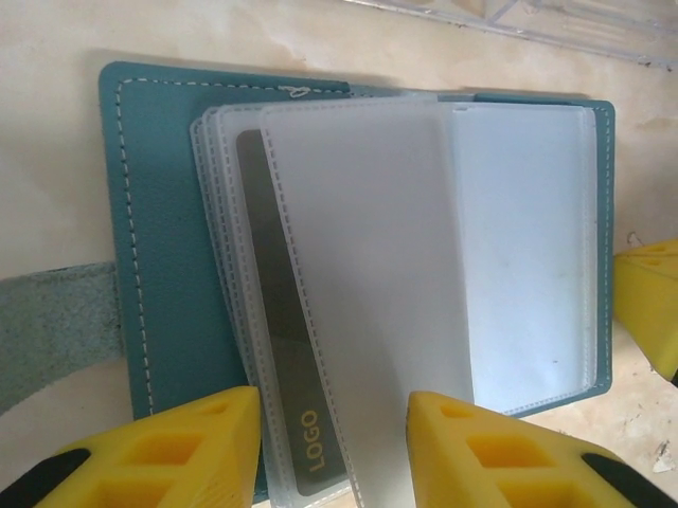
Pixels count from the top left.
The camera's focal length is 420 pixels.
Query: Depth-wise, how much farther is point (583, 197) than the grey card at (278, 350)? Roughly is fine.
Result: Just about 42 mm.
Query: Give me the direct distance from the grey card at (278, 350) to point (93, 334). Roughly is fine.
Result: Straight line: 42 mm.
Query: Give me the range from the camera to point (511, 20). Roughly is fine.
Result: Maybe 133 mm.
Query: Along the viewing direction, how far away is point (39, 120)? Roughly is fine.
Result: The depth is 88 mm.
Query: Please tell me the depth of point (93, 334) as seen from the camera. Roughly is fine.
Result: It's 93 mm away.
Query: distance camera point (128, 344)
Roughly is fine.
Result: I'd estimate 91 mm.
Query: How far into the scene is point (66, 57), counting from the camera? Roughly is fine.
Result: Looks like 89 mm.
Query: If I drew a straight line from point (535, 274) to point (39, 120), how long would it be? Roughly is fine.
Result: That's roughly 136 mm.
